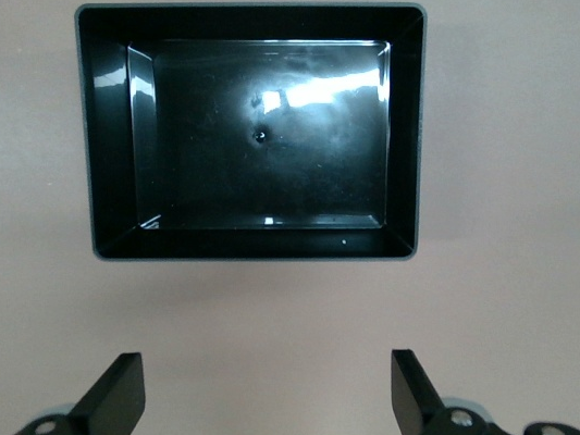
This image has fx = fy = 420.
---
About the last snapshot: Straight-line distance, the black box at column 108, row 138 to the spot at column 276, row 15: 21.5 cm.
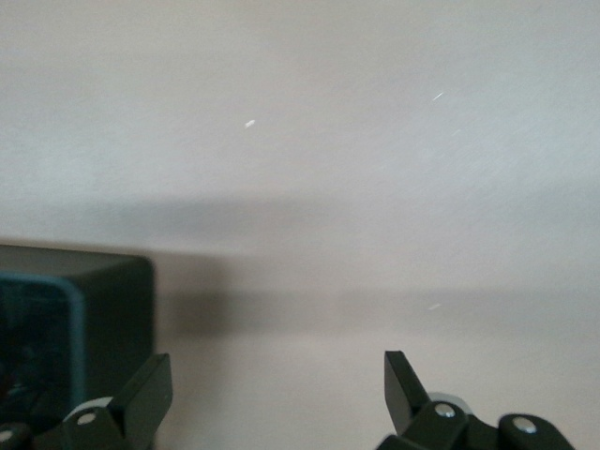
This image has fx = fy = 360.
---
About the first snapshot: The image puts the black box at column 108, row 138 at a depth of 44.1 cm.
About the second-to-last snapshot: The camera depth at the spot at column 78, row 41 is 38.5 cm.
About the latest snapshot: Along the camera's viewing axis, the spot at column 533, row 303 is 26.4 cm out.
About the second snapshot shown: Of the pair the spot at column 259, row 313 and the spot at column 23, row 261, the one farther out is the spot at column 259, row 313.
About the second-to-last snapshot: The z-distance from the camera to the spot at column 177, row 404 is 55.9 cm.
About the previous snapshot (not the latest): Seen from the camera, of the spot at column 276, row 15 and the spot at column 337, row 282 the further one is the spot at column 337, row 282.
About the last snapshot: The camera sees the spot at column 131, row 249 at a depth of 29.1 cm.
